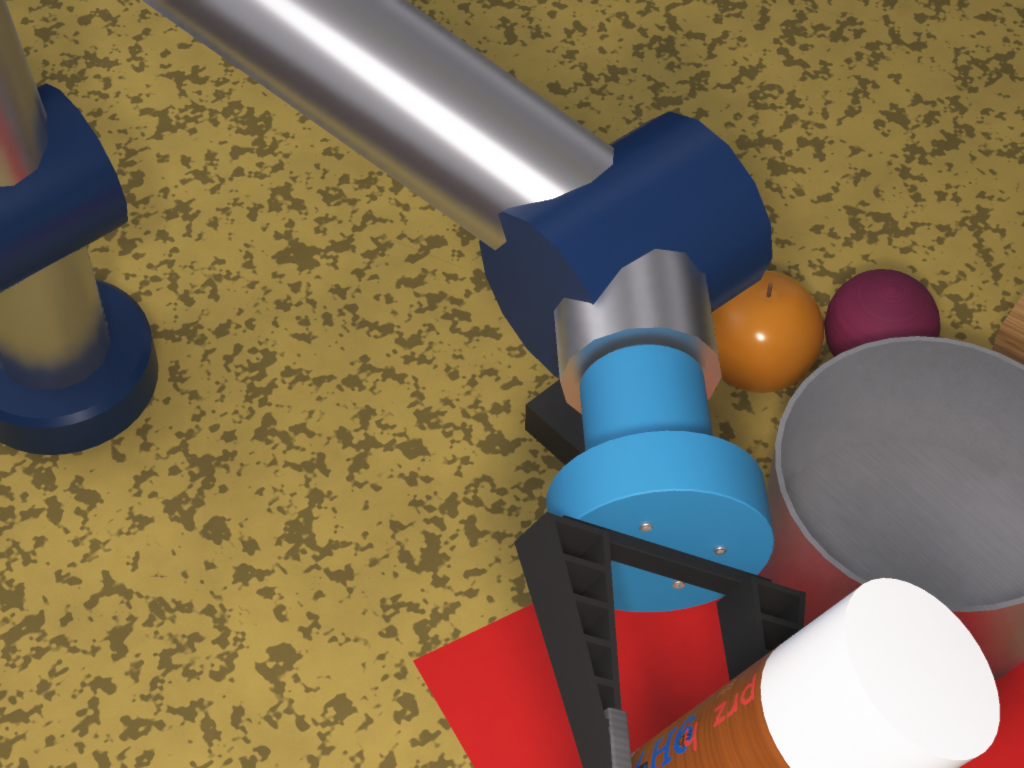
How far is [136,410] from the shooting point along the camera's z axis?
1.076m

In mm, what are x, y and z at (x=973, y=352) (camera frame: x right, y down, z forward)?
(249, -17, 1006)

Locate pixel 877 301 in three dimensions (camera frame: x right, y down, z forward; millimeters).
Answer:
(208, -47, 1062)

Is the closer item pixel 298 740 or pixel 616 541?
pixel 616 541

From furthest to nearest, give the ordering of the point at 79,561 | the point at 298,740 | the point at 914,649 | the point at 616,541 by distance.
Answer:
the point at 79,561, the point at 298,740, the point at 616,541, the point at 914,649

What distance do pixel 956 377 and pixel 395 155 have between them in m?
0.401

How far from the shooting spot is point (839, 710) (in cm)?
54.4

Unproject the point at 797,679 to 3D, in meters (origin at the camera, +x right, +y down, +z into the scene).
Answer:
(0.086, 0.089, 0.558)

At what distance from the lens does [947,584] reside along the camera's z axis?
1022mm

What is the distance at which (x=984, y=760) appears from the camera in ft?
3.165

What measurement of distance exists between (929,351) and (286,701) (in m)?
0.393

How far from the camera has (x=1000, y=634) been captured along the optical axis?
937 mm

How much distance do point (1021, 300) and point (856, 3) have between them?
333 millimetres

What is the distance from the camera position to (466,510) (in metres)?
1.052

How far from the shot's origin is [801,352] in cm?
106.1

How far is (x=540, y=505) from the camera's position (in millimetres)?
1054

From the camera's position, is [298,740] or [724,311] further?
[724,311]

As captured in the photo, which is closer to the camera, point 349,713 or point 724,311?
point 349,713

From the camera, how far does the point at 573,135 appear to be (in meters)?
0.768

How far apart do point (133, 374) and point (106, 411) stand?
2.7 centimetres

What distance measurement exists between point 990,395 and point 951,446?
0.056 m

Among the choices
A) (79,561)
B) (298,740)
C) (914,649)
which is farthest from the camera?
(79,561)

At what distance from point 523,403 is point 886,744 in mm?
575
